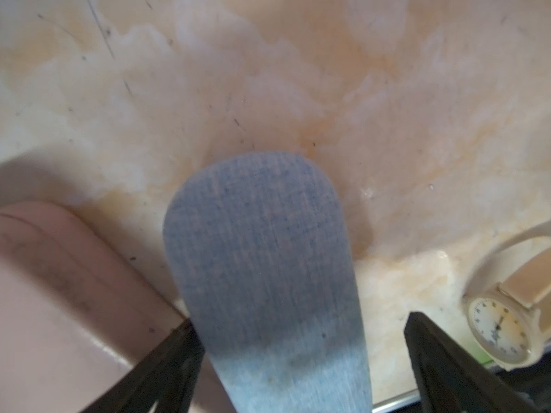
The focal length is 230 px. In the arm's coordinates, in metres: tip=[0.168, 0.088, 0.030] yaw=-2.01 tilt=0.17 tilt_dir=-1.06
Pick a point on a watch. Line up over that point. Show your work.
Watch: pixel (518, 313)
Spot straight below the gripper: (304, 335)
Offset right in the image: about 0.101 m
Offset up in the image: about -0.002 m
Image right, in the arm's axes = (cos(yaw), sin(yaw)) = (cos(-2.01), sin(-2.01)) = (-0.425, -0.905)
Image up, in the arm's axes = (-sin(yaw), cos(yaw)) = (0.905, -0.425)
Move = offset right * image right + offset up * image up = 0.101 * (-0.425, -0.905) + (-0.002) * (0.905, -0.425) = (-0.045, -0.091) m
New position = tip + move = (0.168, 0.088) + (-0.045, -0.091) = (0.123, -0.003) m
Distance to move = sqrt((-0.045)^2 + (-0.091)^2) = 0.102 m
Lined up before moving (within 0.02 m)? 0.102 >= 0.02, so no
